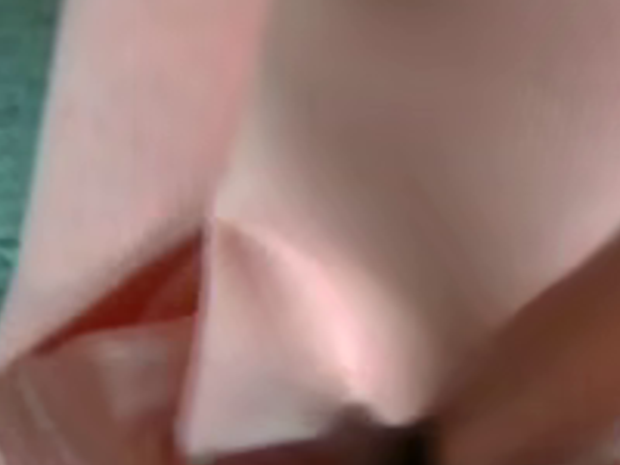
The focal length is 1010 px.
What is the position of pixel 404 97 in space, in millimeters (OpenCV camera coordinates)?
(7, -10, 76)

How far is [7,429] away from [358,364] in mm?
33

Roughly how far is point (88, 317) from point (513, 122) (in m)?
0.040

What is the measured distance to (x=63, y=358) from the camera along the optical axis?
94 millimetres

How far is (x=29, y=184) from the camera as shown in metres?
0.089

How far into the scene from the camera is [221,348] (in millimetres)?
88

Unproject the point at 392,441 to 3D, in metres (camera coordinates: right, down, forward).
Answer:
(0.007, 0.018, 0.088)

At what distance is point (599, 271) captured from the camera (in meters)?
0.080

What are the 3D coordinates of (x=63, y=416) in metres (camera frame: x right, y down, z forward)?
(-0.021, 0.016, 0.096)

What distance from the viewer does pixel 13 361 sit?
0.315 ft

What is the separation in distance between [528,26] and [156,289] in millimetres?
38

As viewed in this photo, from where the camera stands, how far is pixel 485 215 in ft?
0.261

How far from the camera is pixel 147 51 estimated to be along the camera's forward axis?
0.260 feet

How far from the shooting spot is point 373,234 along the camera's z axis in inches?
3.19

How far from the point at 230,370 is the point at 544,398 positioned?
26mm

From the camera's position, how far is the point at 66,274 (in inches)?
3.55
